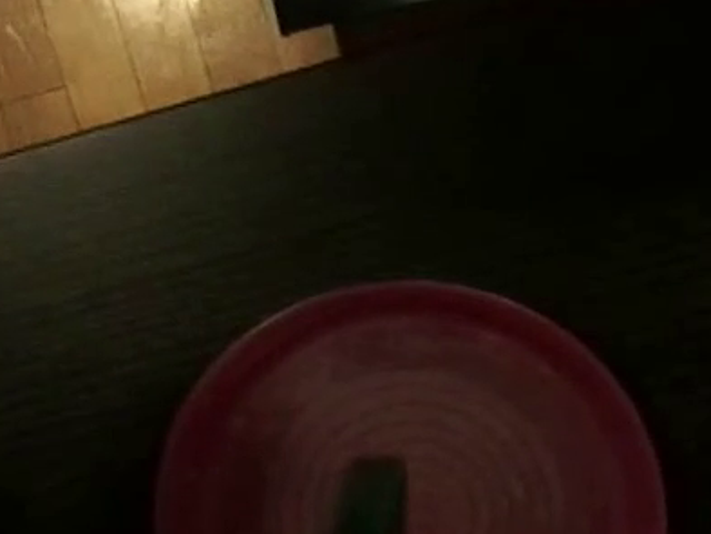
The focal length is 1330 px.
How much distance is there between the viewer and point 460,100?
479mm

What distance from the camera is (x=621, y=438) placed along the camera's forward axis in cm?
47.6

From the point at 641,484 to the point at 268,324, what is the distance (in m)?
0.147

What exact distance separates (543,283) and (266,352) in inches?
4.10

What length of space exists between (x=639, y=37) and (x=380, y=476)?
34.6 centimetres

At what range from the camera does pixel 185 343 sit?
0.503m

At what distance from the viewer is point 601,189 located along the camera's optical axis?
0.476 metres

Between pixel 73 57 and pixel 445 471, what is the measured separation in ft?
2.834

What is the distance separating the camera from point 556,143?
477 mm

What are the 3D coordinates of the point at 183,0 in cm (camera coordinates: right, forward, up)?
(-15.0, 124.4, 23.7)

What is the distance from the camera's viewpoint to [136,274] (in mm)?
502

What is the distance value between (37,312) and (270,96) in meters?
0.119

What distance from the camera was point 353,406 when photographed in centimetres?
49.5

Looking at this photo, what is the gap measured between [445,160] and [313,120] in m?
0.049

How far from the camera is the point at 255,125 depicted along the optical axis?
0.491 metres

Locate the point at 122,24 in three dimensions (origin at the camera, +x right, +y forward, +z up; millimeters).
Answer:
(-207, 1254, 217)

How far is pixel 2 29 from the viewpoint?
127.2 cm

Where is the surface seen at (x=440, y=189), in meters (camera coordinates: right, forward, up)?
(0.032, 0.484, 0.028)
